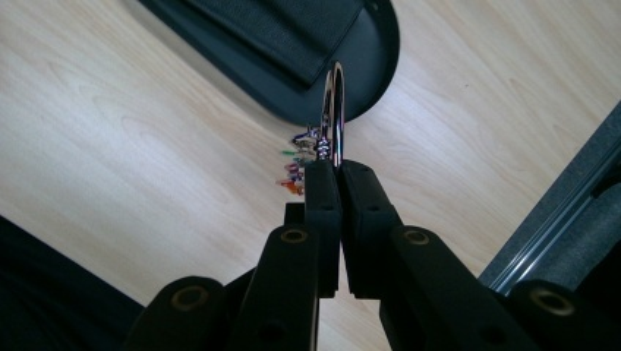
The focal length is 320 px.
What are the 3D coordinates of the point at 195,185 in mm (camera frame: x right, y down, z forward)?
(-113, 10, 313)

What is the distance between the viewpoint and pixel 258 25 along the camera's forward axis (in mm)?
295

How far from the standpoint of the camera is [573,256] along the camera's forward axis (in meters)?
1.189

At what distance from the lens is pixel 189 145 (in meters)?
0.308

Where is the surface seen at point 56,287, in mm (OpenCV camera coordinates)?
(-273, 121, 340)

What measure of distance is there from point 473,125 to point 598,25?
0.180 m

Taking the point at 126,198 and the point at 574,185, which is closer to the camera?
the point at 126,198

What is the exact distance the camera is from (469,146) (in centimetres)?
34.8

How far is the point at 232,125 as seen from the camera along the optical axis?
312 millimetres

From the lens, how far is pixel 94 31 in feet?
0.939

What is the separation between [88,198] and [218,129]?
14.0 cm

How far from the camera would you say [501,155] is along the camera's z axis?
0.354m

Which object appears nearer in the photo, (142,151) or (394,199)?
(142,151)

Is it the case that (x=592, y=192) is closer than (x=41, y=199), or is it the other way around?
(x=41, y=199)

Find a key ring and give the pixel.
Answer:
[334, 110]

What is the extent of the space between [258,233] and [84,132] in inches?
7.45

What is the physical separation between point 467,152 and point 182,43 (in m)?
0.313

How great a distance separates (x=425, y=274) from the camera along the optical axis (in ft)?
0.198
